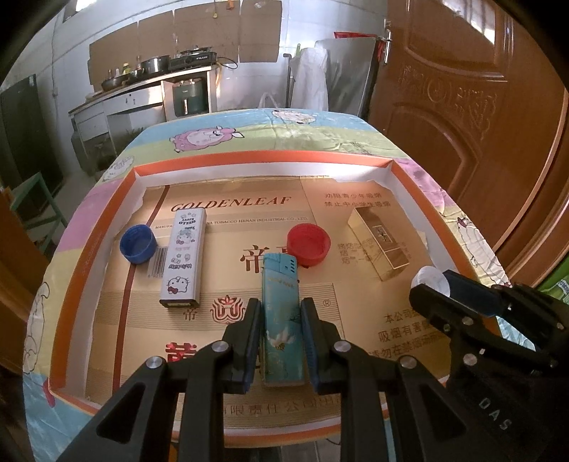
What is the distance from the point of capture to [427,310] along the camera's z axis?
0.357 feet

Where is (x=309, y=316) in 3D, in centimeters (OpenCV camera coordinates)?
(1.3, 3.3, 10.2)

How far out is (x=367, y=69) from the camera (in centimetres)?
79.4

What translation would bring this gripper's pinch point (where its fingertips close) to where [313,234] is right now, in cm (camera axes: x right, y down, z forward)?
(2.2, -4.5, 2.2)

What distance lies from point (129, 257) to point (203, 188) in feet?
0.355

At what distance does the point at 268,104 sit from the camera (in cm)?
102.4

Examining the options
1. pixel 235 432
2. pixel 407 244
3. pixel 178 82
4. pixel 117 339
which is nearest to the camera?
pixel 235 432

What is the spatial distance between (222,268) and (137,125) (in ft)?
6.181

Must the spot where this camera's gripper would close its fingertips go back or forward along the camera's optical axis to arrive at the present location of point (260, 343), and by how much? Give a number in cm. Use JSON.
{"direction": "back", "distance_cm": 1.9}

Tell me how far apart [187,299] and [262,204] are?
11.1cm

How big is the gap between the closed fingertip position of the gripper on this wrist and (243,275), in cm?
3.3

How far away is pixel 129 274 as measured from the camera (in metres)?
0.137

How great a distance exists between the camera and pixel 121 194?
6.60 inches

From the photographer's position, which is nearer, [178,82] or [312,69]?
[312,69]

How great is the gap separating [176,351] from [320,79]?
139.6 centimetres

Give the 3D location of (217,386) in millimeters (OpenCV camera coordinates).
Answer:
(-22, 46, 60)

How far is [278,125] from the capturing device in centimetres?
34.8

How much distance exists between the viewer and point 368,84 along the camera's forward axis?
2.675 ft

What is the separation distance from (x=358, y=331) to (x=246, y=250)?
0.096 metres

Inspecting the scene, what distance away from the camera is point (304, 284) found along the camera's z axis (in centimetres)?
14.3

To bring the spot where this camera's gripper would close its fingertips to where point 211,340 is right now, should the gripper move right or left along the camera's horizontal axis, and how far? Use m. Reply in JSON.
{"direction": "left", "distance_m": 0.041}

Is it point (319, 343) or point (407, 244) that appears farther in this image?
point (407, 244)

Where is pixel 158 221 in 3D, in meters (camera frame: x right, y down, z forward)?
(-0.112, -0.024, 0.173)

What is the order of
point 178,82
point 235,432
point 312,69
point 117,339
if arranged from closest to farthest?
point 235,432 < point 117,339 < point 312,69 < point 178,82

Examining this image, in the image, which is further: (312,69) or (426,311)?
(312,69)

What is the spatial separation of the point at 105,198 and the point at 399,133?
2.996ft

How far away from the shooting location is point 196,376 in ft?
0.202
